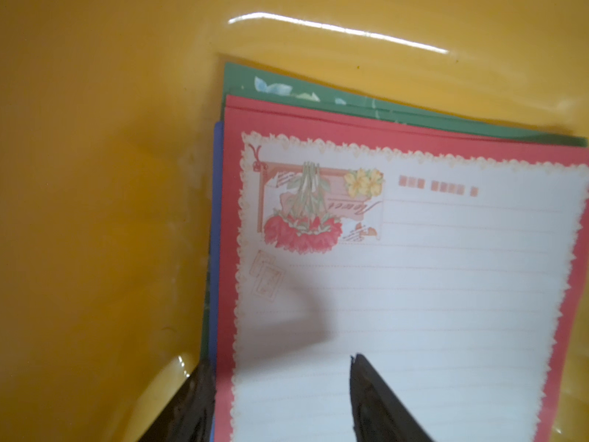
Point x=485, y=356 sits 12.0 centimetres from the camera.
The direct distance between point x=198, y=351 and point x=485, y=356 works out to 13.2 centimetres.
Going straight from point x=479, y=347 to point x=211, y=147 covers 14.6 centimetres.
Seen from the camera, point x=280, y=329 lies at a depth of 10.2 centimetres.
